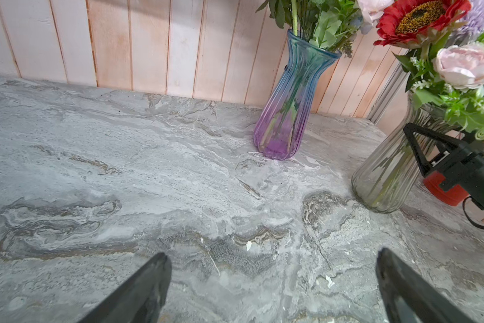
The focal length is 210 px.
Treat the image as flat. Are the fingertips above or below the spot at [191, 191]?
below
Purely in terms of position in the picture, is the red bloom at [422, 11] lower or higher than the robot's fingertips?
higher
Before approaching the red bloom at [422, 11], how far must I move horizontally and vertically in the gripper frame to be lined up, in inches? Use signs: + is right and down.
[6.6, -4.0]
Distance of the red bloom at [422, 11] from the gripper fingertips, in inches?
11.3
